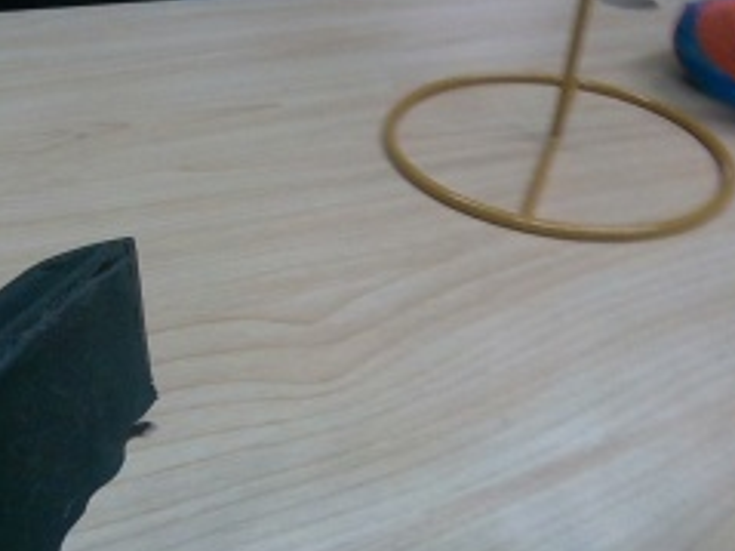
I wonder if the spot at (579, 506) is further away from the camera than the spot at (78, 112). No
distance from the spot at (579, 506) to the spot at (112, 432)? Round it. 0.12 m
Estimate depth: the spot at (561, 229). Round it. 0.25 m
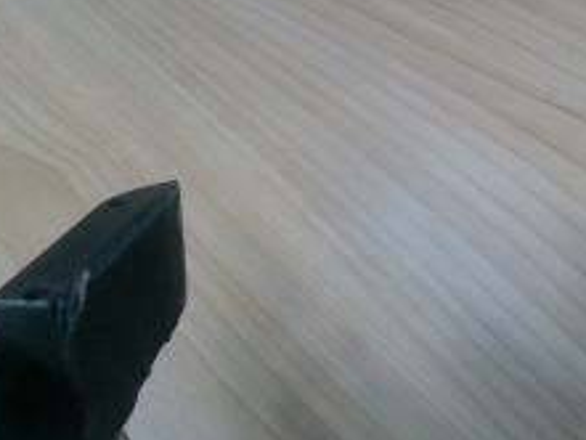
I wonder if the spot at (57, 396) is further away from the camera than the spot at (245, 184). No
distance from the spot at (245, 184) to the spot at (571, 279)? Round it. 0.09 m
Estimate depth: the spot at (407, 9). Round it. 0.19 m
